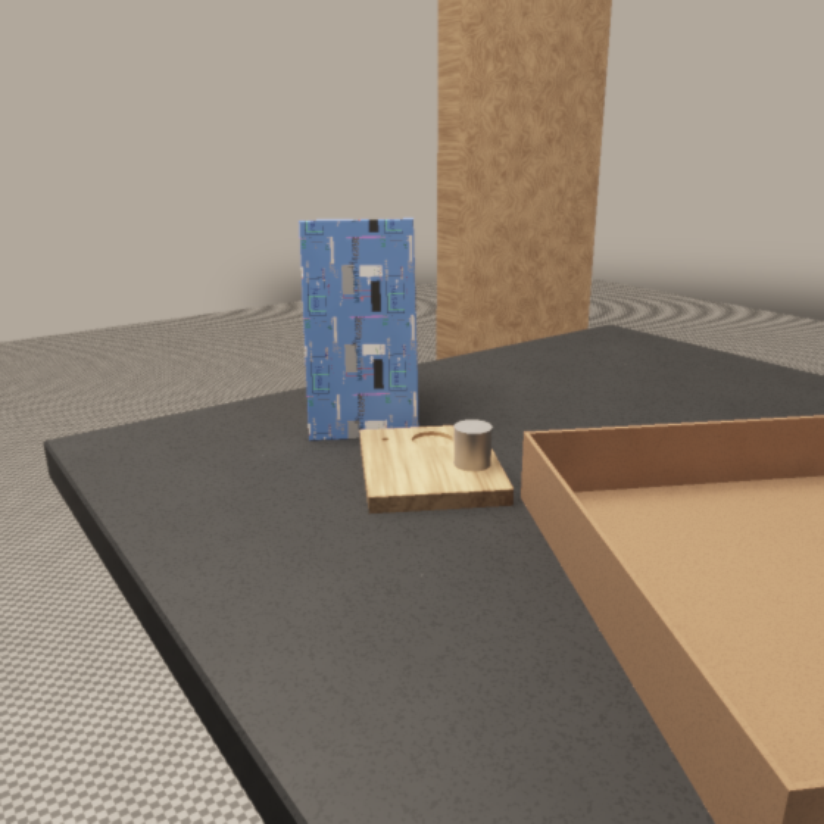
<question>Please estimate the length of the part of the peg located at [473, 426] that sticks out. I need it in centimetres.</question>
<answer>roughly 2.4 cm</answer>
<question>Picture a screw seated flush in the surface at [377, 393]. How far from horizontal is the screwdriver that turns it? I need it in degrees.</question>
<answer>roughly 12 deg</answer>
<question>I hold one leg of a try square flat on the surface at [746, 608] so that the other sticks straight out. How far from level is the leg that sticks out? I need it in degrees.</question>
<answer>roughly 90 deg</answer>
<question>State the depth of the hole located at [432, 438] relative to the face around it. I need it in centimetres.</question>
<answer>roughly 0.3 cm</answer>
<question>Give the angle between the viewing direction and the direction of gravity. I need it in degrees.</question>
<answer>roughly 70 deg</answer>
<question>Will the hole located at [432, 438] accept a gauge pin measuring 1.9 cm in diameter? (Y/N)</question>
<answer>Y</answer>
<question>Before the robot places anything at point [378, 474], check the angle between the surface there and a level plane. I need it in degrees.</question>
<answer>roughly 0 deg</answer>
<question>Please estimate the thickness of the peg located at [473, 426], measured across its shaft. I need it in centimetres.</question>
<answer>roughly 2.3 cm</answer>
